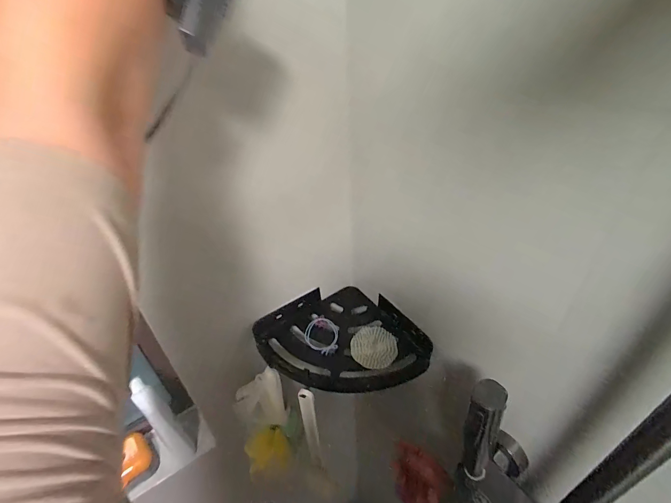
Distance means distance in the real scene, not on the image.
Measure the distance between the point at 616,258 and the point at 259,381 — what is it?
48.8 centimetres

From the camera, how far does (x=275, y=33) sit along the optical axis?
1.256 ft

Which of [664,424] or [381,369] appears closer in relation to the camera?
[664,424]

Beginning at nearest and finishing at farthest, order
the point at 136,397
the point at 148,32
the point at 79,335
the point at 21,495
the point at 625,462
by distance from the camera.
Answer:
1. the point at 21,495
2. the point at 79,335
3. the point at 148,32
4. the point at 625,462
5. the point at 136,397

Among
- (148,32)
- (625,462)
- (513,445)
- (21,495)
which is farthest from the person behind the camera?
(513,445)

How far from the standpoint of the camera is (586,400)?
34.1 centimetres

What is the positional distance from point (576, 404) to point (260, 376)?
42.3cm

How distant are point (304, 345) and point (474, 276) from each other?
0.30 meters

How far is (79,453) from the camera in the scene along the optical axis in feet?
0.51

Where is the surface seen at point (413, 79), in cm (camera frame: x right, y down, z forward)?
(8.7, -19.2, 38.0)

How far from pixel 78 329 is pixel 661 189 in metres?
0.37

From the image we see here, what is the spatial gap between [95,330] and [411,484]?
0.55 m

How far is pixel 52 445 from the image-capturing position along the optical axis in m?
0.15

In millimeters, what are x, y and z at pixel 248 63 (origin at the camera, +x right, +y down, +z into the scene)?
(-101, -218, 395)

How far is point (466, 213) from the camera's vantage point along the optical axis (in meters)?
0.39

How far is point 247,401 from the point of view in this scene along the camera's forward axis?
54.1 cm

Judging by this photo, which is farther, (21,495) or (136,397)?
(136,397)

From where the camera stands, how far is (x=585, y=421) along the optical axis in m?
0.35

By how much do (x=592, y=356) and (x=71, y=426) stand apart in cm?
39.0

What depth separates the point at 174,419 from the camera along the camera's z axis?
2.182 ft

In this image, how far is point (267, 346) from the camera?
0.57m

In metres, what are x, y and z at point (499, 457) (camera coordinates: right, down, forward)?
(0.220, 0.277, 0.458)

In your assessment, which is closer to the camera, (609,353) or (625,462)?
(625,462)
